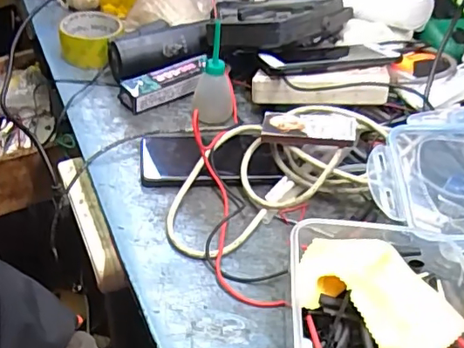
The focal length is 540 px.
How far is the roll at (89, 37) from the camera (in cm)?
73.2
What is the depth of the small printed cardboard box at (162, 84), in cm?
67.4
